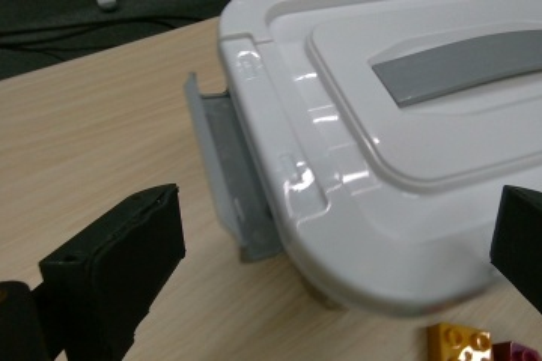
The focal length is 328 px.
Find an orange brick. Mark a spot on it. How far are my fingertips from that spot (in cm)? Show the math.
Where the fingertips would meet: pixel (334, 202), depth: about 11.4 cm
Orange brick: pixel (458, 340), depth: about 19.3 cm
Forward = object depth - fingertip depth = 19.3 - 11.4 = 7.9 cm
Right of the fingertips: about 8.0 cm
Down from the fingertips: about 8.8 cm
Straight-line distance = sqrt(forward^2 + right^2 + down^2) = sqrt(7.9^2 + 8.0^2 + 8.8^2) = 14.3 cm
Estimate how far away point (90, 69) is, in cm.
31.1
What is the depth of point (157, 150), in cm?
26.9
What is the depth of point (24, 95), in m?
0.288
